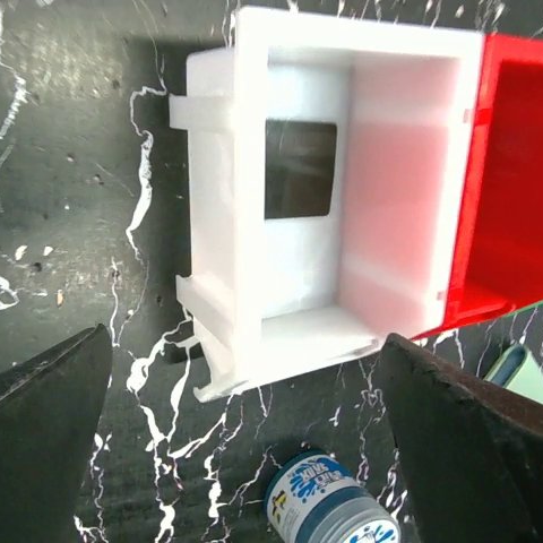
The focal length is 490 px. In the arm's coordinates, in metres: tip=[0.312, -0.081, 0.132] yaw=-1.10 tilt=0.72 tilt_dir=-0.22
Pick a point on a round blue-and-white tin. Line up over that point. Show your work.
Round blue-and-white tin: pixel (322, 509)
Where the gripper would land: (129, 242)
Gap right in the image ≈ 0.095 m
Gap up in the image ≈ -0.177 m
Image right, in the arm's axes = (cos(yaw), sin(yaw)) = (cos(-1.10), sin(-1.10)) = (0.454, -0.891)
Image up, in the arm's axes = (-sin(yaw), cos(yaw)) = (0.891, 0.454)
Move = gap right × image right + gap up × image up = 0.095 × (0.454, -0.891) + (-0.177) × (0.891, 0.454) = (-0.115, -0.165) m
Goal = tip + move = (0.312, -0.081) + (-0.115, -0.165) = (0.197, -0.246) m
Length of the move = √((-0.115)² + (-0.165)²) = 0.201 m
Lined up to begin with (within 0.02 m)? 0.201 ≥ 0.02, so no
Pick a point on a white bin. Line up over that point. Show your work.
White bin: pixel (302, 287)
Where the gripper would land: (129, 242)
Gap right in the image ≈ 0.104 m
Gap up in the image ≈ -0.043 m
Image right, in the arm's axes = (cos(yaw), sin(yaw)) = (cos(-1.10), sin(-1.10)) = (0.454, -0.891)
Image up, in the arm's axes = (-sin(yaw), cos(yaw)) = (0.891, 0.454)
Move = gap right × image right + gap up × image up = 0.104 × (0.454, -0.891) + (-0.043) × (0.891, 0.454) = (0.009, -0.112) m
Goal = tip + move = (0.312, -0.081) + (0.009, -0.112) = (0.321, -0.193) m
Length of the move = √(0.009² + (-0.112)²) = 0.112 m
Lined up to begin with (within 0.02 m)? 0.112 ≥ 0.02, so no
